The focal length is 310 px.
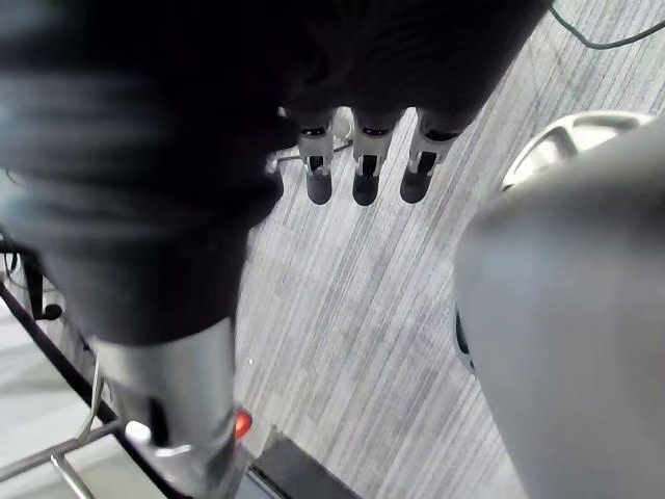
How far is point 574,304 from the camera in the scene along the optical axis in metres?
0.115

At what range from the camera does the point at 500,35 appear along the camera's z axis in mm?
61

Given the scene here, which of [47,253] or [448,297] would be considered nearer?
[47,253]

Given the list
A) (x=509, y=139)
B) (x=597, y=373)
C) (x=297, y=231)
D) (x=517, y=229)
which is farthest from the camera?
(x=297, y=231)

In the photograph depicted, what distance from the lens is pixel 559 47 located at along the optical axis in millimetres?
494

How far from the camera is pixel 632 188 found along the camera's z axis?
0.114 m

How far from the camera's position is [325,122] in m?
0.111

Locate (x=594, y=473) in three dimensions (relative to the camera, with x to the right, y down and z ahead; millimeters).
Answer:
(94, 74, 107)

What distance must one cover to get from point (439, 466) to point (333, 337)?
314 mm

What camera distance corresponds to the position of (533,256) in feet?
0.442

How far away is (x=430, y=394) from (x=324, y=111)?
62.9 centimetres

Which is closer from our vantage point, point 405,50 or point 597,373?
point 405,50

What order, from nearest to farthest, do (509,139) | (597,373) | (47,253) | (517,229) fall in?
(47,253) < (597,373) < (517,229) < (509,139)

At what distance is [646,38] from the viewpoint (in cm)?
44.4

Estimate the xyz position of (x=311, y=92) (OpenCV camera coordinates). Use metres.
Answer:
(-0.003, -0.036, 0.068)

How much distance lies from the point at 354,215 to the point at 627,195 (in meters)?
0.555

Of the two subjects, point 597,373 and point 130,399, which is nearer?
point 130,399

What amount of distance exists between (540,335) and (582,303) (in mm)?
20

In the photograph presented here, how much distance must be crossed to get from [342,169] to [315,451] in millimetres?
633

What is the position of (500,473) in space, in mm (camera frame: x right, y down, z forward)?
(313, 378, 555)

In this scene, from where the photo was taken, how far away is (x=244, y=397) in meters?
0.796

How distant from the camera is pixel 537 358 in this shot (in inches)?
4.92
